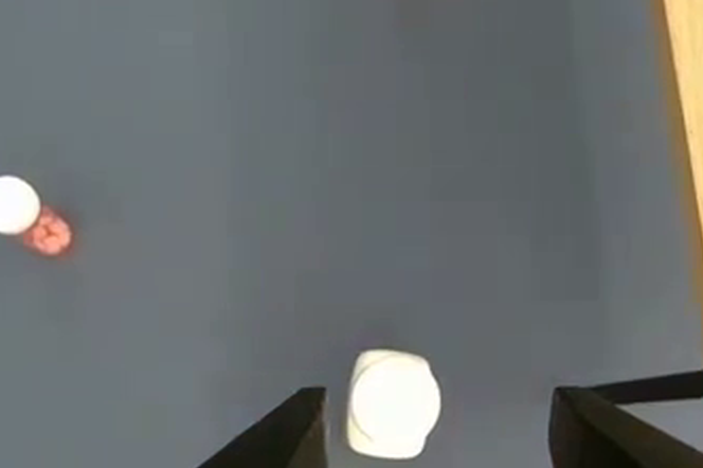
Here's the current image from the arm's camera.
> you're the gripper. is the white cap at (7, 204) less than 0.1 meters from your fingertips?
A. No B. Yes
A
